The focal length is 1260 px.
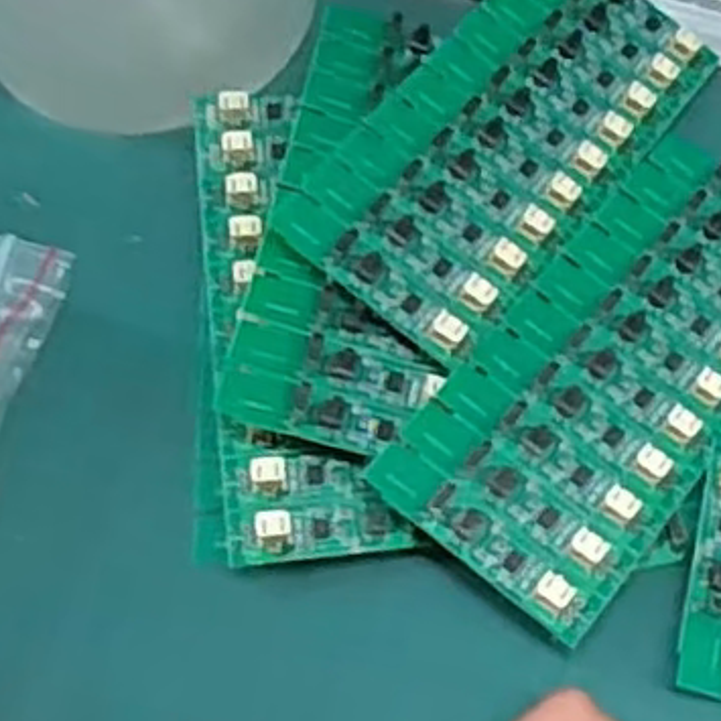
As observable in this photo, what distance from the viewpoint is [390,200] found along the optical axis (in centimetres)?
32.2

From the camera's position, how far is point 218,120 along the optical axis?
0.356 meters

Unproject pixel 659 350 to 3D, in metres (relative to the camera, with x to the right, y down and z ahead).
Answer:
(0.077, -0.003, 0.317)

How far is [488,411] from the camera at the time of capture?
0.306m

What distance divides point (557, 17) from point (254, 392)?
145 millimetres

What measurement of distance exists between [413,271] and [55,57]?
0.429 ft

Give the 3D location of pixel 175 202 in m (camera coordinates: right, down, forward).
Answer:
(-0.053, -0.046, 0.373)

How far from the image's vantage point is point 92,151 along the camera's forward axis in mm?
382

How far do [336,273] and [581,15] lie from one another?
0.380ft

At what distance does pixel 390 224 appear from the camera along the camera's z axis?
12.60 inches

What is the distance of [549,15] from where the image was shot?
0.359m

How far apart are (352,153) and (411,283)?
42 millimetres

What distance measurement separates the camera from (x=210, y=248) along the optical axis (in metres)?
0.341

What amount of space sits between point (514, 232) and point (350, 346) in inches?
2.16

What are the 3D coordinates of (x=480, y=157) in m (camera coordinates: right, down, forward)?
(0.032, -0.054, 0.336)

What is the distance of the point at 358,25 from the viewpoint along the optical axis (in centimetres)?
36.5

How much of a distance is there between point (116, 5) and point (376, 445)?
15.0 cm

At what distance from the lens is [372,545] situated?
0.303 meters
